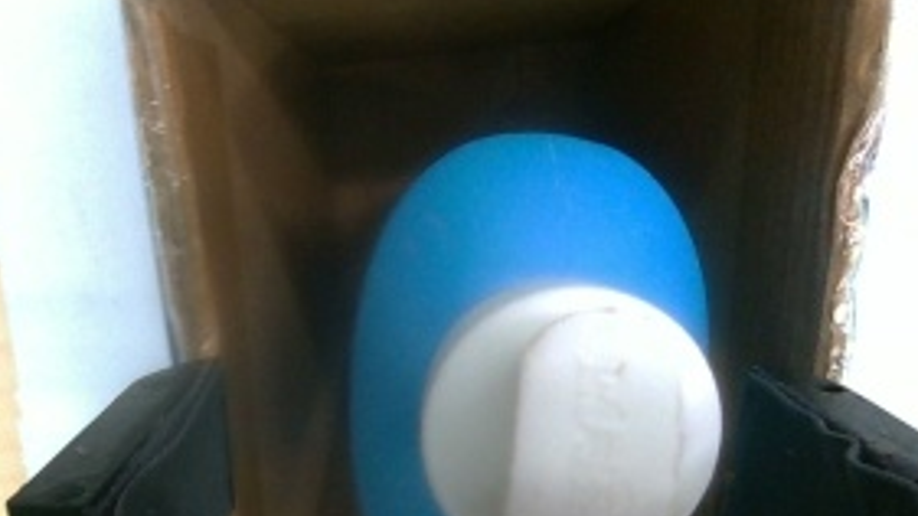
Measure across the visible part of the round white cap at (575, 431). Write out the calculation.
Real size: about 3.0 cm
Edges: (423, 431), (720, 431)
Apparent size = 720 - 423 = 297 px
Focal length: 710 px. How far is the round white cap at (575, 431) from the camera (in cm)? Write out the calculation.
Depth = focal length * real size / apparent size = 710 * 3.0 / 297 = 7.2 cm
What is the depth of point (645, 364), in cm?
6.6
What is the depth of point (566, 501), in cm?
7.1
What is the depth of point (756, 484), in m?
0.088
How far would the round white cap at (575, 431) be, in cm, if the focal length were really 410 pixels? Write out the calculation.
Depth = focal length * real size / apparent size = 410 * 3.0 / 297 = 4.1 cm
